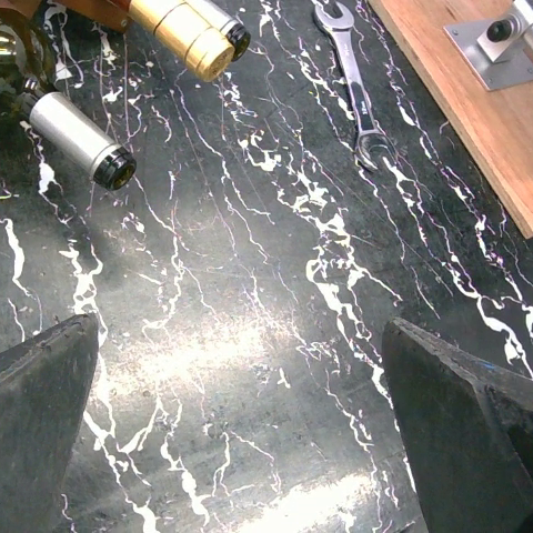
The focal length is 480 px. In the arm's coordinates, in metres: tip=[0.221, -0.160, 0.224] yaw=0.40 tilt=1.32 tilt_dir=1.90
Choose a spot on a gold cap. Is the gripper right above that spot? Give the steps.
Gold cap: at (200, 47)
Going straight down, the gripper lands at: (161, 419)
Offset right in the picture ~ -0.007 m, ignoring height (the point only appears right of the landing spot because of the viewpoint)
Offset up in the picture ~ 0.191 m
Picture right, in the arm's axes = (cos(yaw), sin(yaw)) = (cos(0.40), sin(0.40)) = (0.921, 0.389)
Picture up, in the arm's axes = (-sin(yaw), cos(yaw)) = (-0.389, 0.921)
Move = offset right * picture right + offset up * picture up = -0.007 * (0.921, 0.389) + 0.191 * (-0.389, 0.921) = (-0.081, 0.173) m
Target = tip + move = (0.221, -0.160) + (-0.081, 0.173) = (0.140, 0.013) m
Length of the move = sqrt((-0.081)**2 + 0.173**2) = 0.191 m
Lined up (within 0.02 m)? 0.191 >= 0.02, so no
